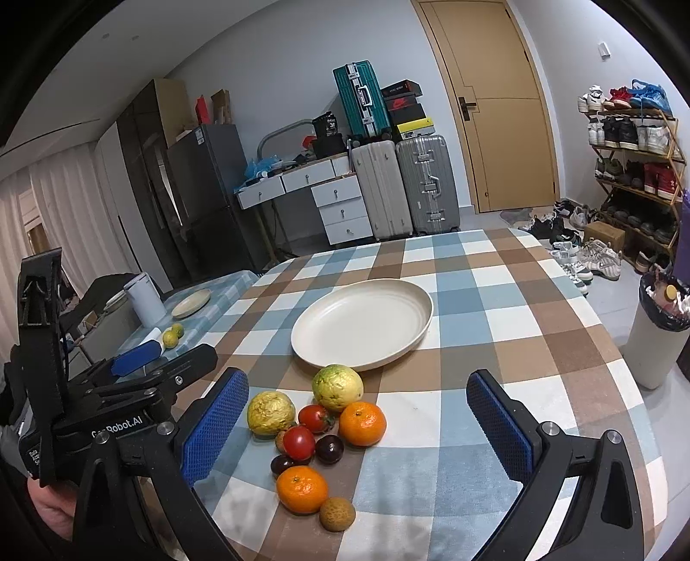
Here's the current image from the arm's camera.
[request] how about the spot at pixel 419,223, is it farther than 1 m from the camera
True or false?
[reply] true
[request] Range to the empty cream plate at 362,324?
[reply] 0.382 m
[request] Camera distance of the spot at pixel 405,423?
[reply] 0.227 m
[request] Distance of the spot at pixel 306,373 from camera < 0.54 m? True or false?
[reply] true
